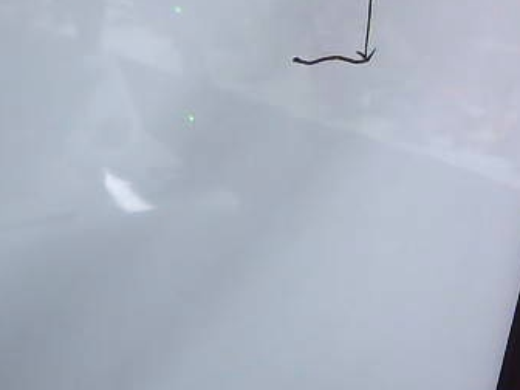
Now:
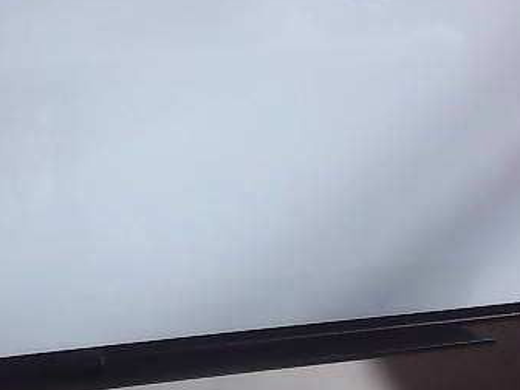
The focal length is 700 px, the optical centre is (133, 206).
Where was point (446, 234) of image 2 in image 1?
out of view
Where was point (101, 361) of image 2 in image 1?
out of view
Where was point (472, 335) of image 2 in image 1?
out of view
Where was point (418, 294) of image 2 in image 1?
out of view
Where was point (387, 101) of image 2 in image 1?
[146, 361]
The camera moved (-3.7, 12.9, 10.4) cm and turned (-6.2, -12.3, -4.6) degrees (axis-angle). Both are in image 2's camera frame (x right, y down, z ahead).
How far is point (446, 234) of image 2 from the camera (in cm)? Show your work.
In image 1: out of view, so can't triangulate
Estimated depth ≈ 48.1 cm
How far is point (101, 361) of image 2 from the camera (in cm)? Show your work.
In image 1: out of view, so can't triangulate
Estimated depth ≈ 47.0 cm
